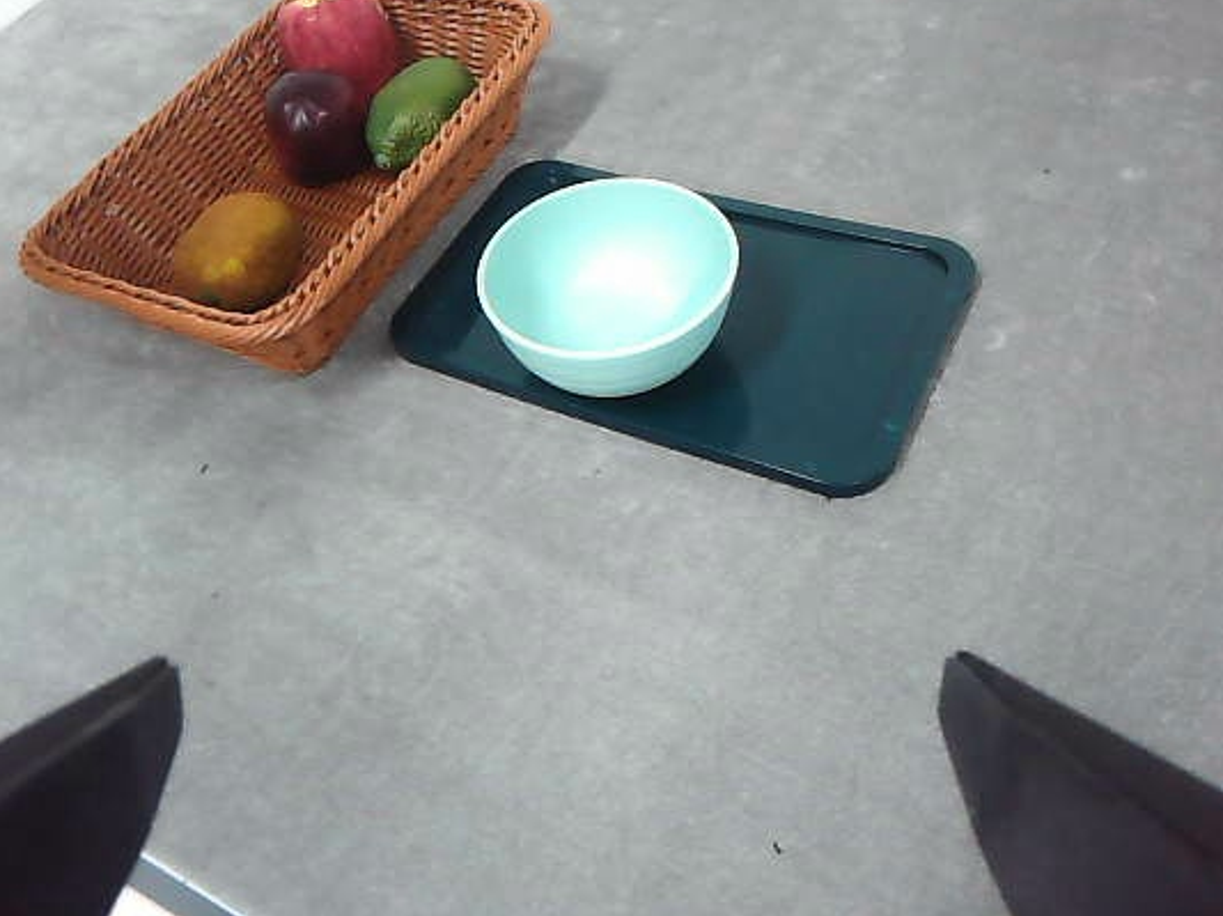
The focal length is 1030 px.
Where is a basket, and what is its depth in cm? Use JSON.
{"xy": [99, 246], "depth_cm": 57.6}
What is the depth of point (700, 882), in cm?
35.7
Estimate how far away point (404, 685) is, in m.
0.420
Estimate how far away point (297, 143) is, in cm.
59.0
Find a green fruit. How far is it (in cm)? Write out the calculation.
Location: (427, 92)
Opposite edges: (370, 150), (457, 62)
Apparent span = sqrt((457 - 370)^2 + (150 - 62)^2) = 124 px
Real span ≈ 7.3 cm
Depth = focal length * real span / apparent span = 1030 * 7.3 / 124 = 60.6 cm
